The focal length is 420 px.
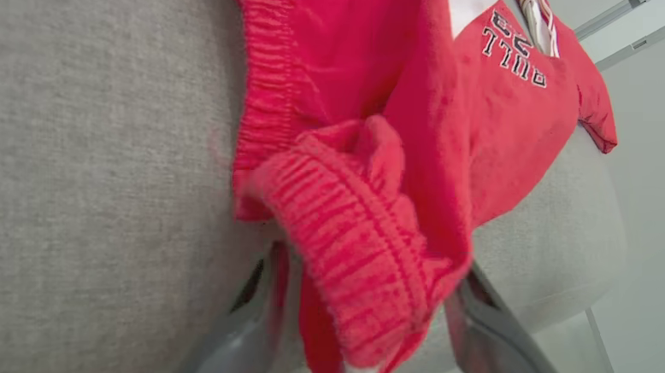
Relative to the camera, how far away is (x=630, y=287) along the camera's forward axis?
1.03 m

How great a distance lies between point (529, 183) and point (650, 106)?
1.13 m

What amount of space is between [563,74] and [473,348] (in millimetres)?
255

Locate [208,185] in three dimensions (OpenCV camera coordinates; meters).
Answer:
(-0.036, 0.000, 0.128)

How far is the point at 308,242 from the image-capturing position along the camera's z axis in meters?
0.09

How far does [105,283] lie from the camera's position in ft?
0.34

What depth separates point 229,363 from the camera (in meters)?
0.07

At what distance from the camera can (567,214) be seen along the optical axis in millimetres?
349

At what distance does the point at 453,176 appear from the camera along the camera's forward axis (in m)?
0.10

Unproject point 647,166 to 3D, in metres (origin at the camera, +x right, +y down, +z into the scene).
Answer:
(0.829, -0.058, 1.034)

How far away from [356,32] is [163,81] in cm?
7.0

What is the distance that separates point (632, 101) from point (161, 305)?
132.4 cm

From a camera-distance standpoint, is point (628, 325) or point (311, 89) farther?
point (628, 325)

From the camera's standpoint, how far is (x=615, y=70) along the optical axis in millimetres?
1128

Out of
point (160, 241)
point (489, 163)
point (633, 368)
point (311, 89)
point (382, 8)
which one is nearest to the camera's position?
point (160, 241)

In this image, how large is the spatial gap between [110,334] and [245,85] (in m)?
0.08

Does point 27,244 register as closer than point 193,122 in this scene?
Yes

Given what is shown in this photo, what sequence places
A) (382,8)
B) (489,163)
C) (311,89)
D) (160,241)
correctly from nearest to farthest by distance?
(160,241) → (311,89) → (382,8) → (489,163)

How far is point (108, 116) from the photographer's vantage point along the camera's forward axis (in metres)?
0.11

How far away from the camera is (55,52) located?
10.8 cm

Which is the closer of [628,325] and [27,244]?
[27,244]

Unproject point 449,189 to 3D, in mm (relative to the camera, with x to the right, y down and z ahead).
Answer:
(28, 1, 98)

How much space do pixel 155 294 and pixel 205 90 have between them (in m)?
0.06
